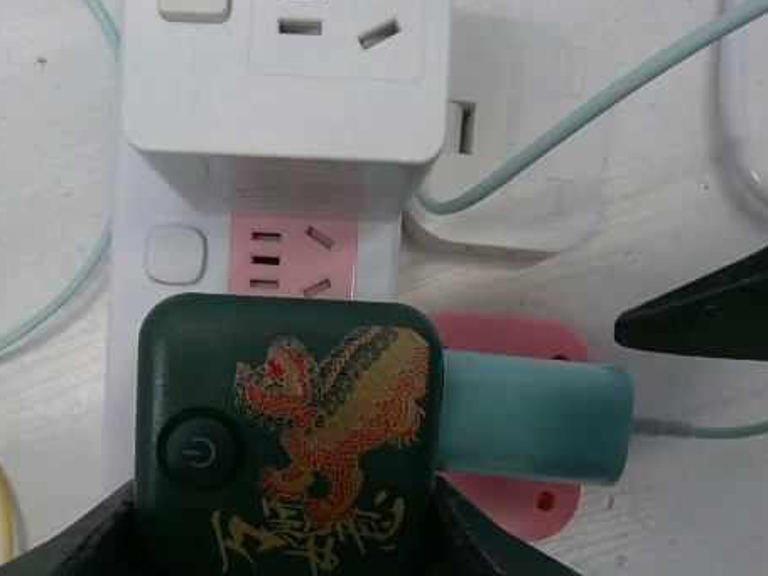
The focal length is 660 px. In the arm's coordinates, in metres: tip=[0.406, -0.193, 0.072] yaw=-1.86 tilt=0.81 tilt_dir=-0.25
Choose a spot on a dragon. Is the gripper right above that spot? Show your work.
Dragon: pixel (335, 411)
Where the gripper would land: (291, 487)
Error right in the picture ≈ 0.011 m
Error up in the picture ≈ 0.020 m
Picture right, in the arm's axes = (cos(yaw), sin(yaw)) = (cos(-1.86), sin(-1.86)) = (-0.285, -0.958)
Picture up, in the arm's axes = (-sin(yaw), cos(yaw)) = (0.958, -0.285)
Move = error right × picture right + error up × picture up = 0.011 × (-0.285, -0.958) + 0.020 × (0.958, -0.285) = (0.016, -0.016) m
New position = tip + move = (0.406, -0.193) + (0.016, -0.016) = (0.422, -0.209) m
Length of the move = √(0.016² + (-0.016)²) = 0.023 m
Lined up (within 0.02 m)? 0.023 ≥ 0.02, so no
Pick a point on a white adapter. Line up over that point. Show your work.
White adapter: pixel (517, 73)
Where the gripper would land: (291, 487)
Error right in the picture ≈ 0.065 m
Error up in the picture ≈ 0.115 m
Picture right, in the arm's axes = (cos(yaw), sin(yaw)) = (cos(-1.86), sin(-1.86)) = (-0.285, -0.958)
Picture up, in the arm's axes = (-sin(yaw), cos(yaw)) = (0.958, -0.285)
Move = error right × picture right + error up × picture up = 0.065 × (-0.285, -0.958) + 0.115 × (0.958, -0.285) = (0.092, -0.095) m
New position = tip + move = (0.406, -0.193) + (0.092, -0.095) = (0.498, -0.288) m
Length of the move = √(0.092² + (-0.095)²) = 0.132 m
Already lined up (within 0.02 m)? 0.132 ≥ 0.02, so no
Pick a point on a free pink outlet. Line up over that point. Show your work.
Free pink outlet: pixel (281, 255)
Where the gripper would land: (291, 487)
Error right in the picture ≈ -0.004 m
Error up in the picture ≈ 0.055 m
Picture right, in the arm's axes = (cos(yaw), sin(yaw)) = (cos(-1.86), sin(-1.86)) = (-0.285, -0.958)
Picture up, in the arm's axes = (-sin(yaw), cos(yaw)) = (0.958, -0.285)
Move = error right × picture right + error up × picture up = -0.004 × (-0.285, -0.958) + 0.055 × (0.958, -0.285) = (0.054, -0.012) m
New position = tip + move = (0.406, -0.193) + (0.054, -0.012) = (0.460, -0.205) m
Length of the move = √(0.054² + (-0.012)²) = 0.055 m
Already lined up (within 0.02 m)? 0.055 ≥ 0.02, so no
